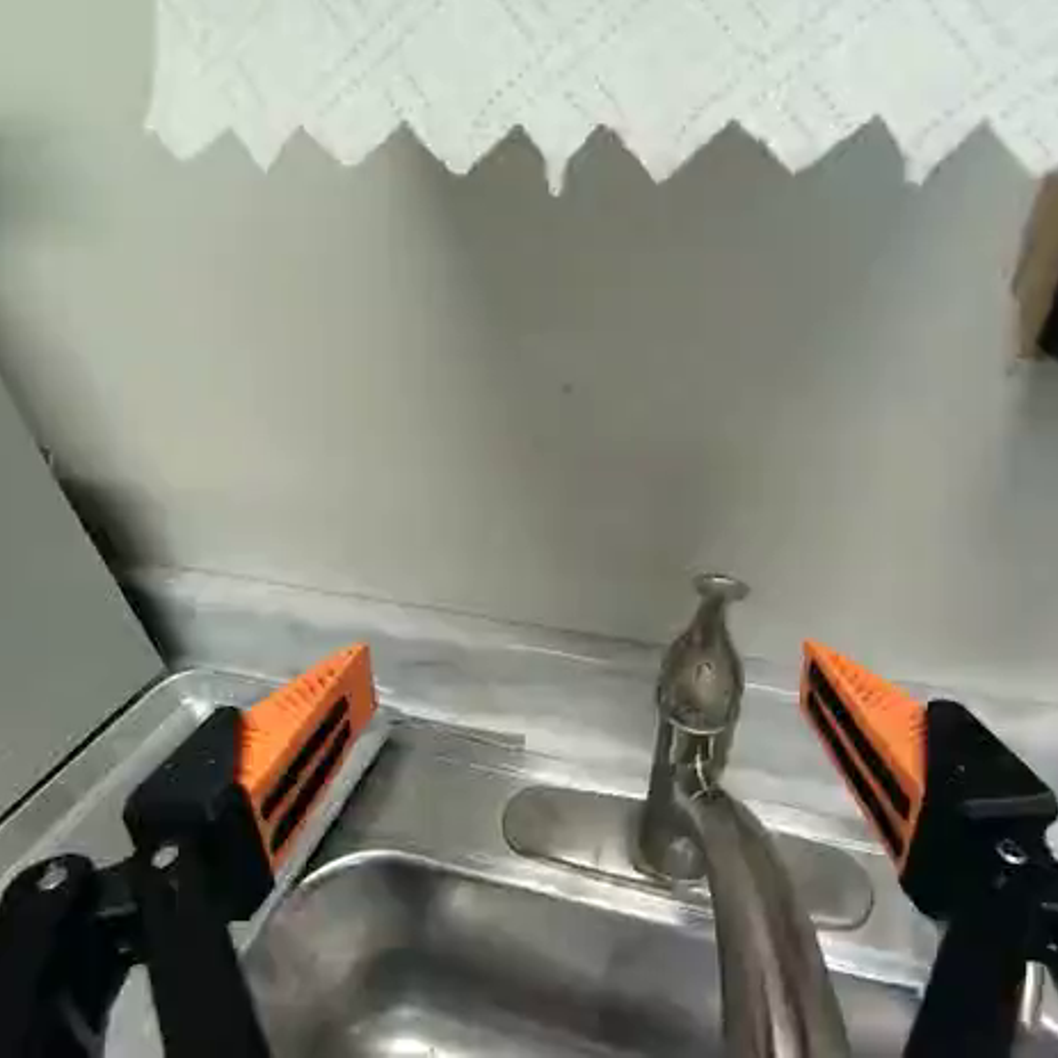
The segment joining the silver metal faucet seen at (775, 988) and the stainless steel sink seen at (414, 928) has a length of 36.7 centimetres.
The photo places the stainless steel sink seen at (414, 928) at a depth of 42.7 centimetres.
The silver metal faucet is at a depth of 16.6 centimetres.
